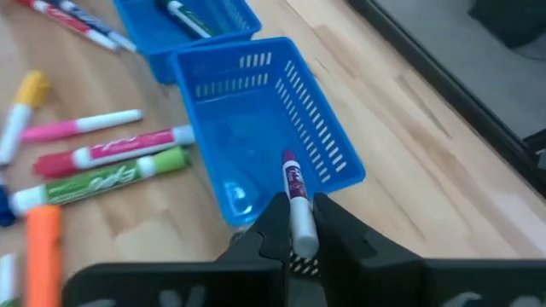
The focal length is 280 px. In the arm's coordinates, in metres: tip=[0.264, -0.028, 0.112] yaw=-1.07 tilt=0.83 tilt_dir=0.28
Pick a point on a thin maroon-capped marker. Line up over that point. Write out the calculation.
Thin maroon-capped marker: pixel (293, 199)
Where the gripper would land: (250, 247)
Offset right in the image ≈ -0.005 m, after correcting for the viewing angle (in raw pixels, the point is right of the landing spot)
Offset up in the image ≈ -0.001 m
Image right, in the arm's axes = (cos(yaw), sin(yaw)) = (cos(-1.07), sin(-1.07)) = (0.480, -0.877)
Image up, in the arm's axes = (-sin(yaw), cos(yaw)) = (0.877, 0.480)
Move = offset right · image right + offset up · image up = -0.005 · (0.480, -0.877) + (-0.001) · (0.877, 0.480) = (-0.003, 0.004) m
Goal = tip + move = (0.264, -0.028) + (-0.003, 0.004) = (0.261, -0.024) m
Length of the move = √((-0.003)² + 0.004²) = 0.005 m
Lined up before moving (within 0.02 m)? 0.005 < 0.02, so yes
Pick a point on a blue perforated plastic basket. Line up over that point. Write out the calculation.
Blue perforated plastic basket: pixel (328, 166)
Where the gripper would land: (250, 247)
Offset right in the image ≈ 0.065 m
Offset up in the image ≈ 0.068 m
Image right, in the arm's axes = (cos(yaw), sin(yaw)) = (cos(-1.07), sin(-1.07)) = (0.480, -0.877)
Image up, in the arm's axes = (-sin(yaw), cos(yaw)) = (0.877, 0.480)
Move = offset right · image right + offset up · image up = 0.065 · (0.480, -0.877) + 0.068 · (0.877, 0.480) = (0.091, -0.024) m
Goal = tip + move = (0.264, -0.028) + (0.091, -0.024) = (0.355, -0.052) m
Length of the move = √(0.091² + (-0.024)²) = 0.094 m
Lined up before moving (within 0.02 m)? 0.094 ≥ 0.02, so no
